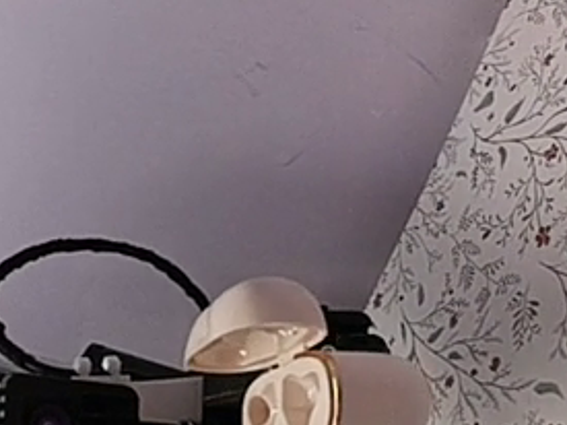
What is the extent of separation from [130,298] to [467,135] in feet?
1.340

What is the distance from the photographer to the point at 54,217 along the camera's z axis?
2.439ft

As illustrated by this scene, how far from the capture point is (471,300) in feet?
1.908

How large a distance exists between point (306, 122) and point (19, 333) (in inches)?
15.95

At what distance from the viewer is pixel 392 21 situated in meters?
0.781

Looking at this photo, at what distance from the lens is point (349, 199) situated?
0.814m

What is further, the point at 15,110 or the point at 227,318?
the point at 15,110

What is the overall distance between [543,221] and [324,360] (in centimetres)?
43.5

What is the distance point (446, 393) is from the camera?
0.559 meters

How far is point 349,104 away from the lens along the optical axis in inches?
31.11

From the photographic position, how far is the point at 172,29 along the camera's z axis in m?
0.730

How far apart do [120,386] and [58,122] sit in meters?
0.544

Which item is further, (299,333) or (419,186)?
(419,186)

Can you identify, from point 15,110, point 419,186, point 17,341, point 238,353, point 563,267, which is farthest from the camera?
point 419,186

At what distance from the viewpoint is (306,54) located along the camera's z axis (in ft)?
2.518

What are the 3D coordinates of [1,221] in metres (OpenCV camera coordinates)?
(-0.310, 0.009, 0.731)

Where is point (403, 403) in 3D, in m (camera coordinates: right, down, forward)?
(0.026, 0.040, 0.144)

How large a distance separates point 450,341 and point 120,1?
47.6cm

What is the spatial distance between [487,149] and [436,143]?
0.171m

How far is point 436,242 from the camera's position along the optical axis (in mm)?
676

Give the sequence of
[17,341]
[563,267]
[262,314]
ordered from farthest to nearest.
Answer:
[17,341] > [563,267] > [262,314]

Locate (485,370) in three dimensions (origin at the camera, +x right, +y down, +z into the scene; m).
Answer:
(0.158, 0.121, 0.524)

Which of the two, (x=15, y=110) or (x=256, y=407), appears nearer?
(x=256, y=407)
